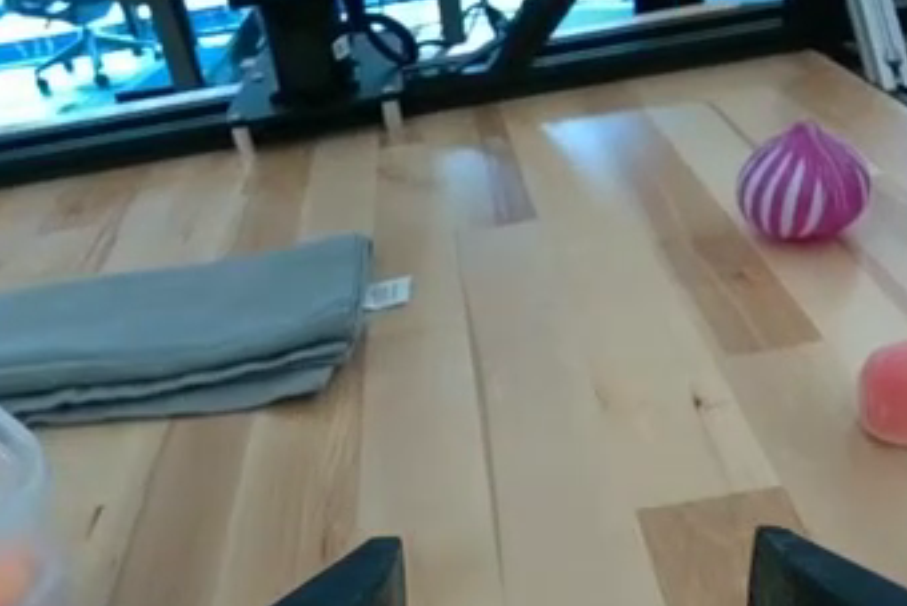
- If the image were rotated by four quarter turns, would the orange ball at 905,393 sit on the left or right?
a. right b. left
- a
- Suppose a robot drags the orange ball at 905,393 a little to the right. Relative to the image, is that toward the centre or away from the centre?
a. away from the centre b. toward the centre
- a
